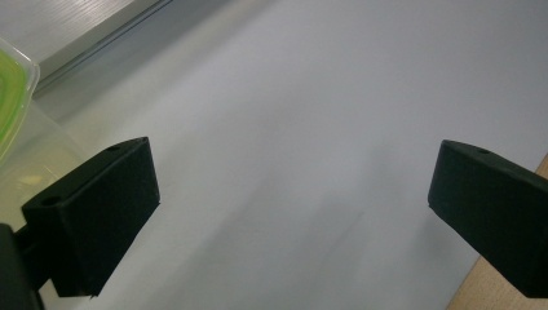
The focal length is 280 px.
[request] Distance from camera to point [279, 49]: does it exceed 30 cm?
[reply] No.
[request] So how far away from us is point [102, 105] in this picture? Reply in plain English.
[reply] The distance from the camera to point [102, 105] is 17.5 cm.
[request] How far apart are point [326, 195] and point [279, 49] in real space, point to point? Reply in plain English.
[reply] A straight line from point [326, 195] to point [279, 49] would be 10.1 cm long.
